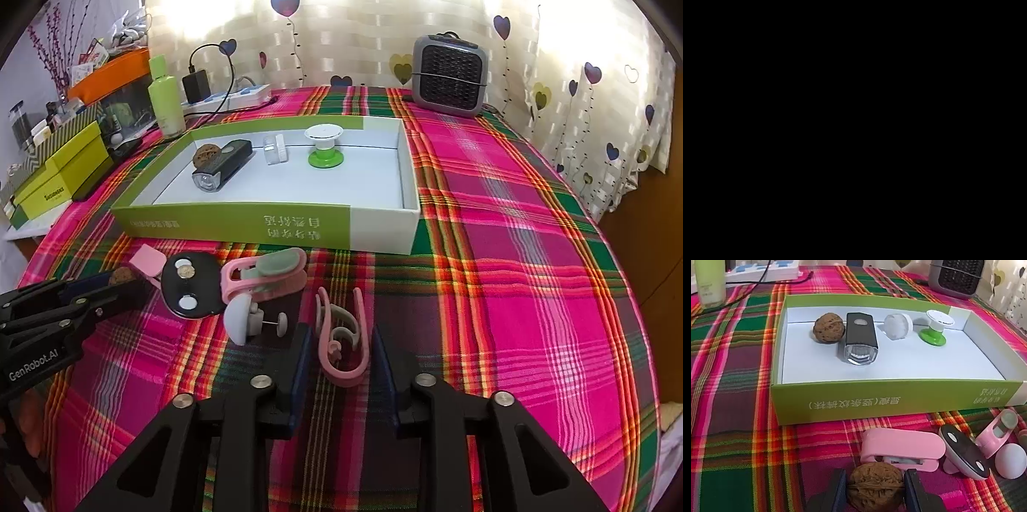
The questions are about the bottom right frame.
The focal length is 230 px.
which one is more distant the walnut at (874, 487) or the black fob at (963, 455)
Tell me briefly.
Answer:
The black fob sits farther back.
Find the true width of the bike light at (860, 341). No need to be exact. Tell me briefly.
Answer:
The bike light at (860, 341): about 3 cm.
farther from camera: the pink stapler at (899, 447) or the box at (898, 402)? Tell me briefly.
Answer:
I think the box.
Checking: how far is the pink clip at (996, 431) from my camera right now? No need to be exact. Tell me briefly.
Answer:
Estimated at 15 cm.
